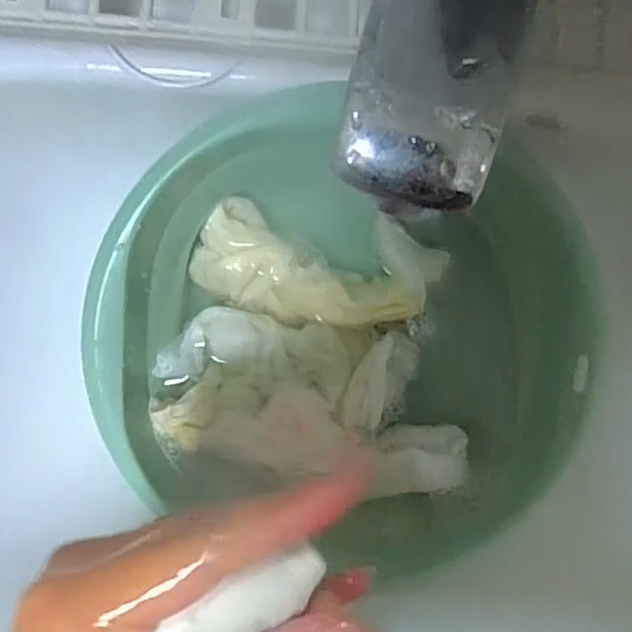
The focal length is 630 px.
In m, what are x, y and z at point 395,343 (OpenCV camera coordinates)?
(0.044, 0.015, 0.353)

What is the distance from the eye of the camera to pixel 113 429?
0.312 metres

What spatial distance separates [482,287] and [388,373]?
0.240 ft

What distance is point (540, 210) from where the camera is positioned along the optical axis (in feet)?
1.046

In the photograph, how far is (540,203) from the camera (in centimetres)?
31.6

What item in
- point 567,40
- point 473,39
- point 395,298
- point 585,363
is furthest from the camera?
point 395,298

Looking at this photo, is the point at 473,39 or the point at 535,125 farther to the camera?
the point at 535,125

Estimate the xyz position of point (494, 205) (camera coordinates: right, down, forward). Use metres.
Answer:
(0.096, -0.059, 0.339)

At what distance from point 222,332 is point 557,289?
0.583ft

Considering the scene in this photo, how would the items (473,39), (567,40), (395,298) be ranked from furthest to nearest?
(395,298) > (567,40) > (473,39)

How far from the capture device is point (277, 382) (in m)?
0.342

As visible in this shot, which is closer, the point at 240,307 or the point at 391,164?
the point at 391,164

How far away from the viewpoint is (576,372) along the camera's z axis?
321 millimetres

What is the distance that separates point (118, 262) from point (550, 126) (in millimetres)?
213

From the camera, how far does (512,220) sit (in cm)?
33.4

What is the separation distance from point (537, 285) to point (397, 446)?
0.379 feet

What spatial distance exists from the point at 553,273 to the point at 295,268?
0.443 feet

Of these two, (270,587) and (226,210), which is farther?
(226,210)

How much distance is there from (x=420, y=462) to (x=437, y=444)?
0.045ft

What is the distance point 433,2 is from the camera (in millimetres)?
159

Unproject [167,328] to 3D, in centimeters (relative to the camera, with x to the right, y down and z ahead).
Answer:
(-8.2, 0.7, 34.9)

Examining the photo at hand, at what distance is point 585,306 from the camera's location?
1.030 feet

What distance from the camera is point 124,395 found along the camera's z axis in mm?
314
